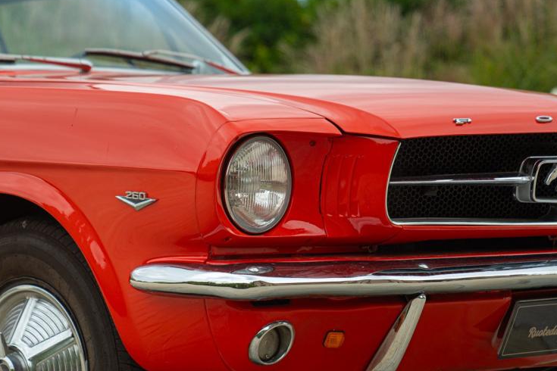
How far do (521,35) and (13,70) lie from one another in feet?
26.0

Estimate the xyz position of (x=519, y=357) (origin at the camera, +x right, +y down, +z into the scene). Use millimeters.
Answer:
(627, 449, 3515)

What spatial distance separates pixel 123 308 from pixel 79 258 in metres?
0.23

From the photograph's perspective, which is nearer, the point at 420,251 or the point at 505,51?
the point at 420,251

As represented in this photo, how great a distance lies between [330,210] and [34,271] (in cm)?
81

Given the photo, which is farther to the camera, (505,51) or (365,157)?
(505,51)

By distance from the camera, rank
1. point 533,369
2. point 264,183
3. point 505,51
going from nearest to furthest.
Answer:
point 264,183 < point 533,369 < point 505,51

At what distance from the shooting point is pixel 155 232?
3.14 metres

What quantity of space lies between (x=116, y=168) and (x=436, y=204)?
0.80 m

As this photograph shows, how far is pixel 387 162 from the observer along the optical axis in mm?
3204

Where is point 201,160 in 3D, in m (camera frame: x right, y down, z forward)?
(-0.18, -0.06, 3.06)

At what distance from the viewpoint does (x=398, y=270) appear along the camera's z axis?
10.4 feet

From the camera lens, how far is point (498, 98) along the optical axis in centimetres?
369

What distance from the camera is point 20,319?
3.53 metres

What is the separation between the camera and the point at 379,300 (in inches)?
124

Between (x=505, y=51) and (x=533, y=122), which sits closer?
(x=533, y=122)

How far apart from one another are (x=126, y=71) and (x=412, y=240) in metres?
1.84

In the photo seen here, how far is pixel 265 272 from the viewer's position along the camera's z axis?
3.01 meters

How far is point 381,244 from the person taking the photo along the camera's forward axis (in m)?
3.26

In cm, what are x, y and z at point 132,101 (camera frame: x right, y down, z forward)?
(-36, -21, 329)

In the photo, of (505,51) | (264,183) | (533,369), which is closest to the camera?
(264,183)

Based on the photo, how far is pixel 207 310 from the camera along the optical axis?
120 inches

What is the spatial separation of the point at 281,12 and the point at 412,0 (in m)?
4.52
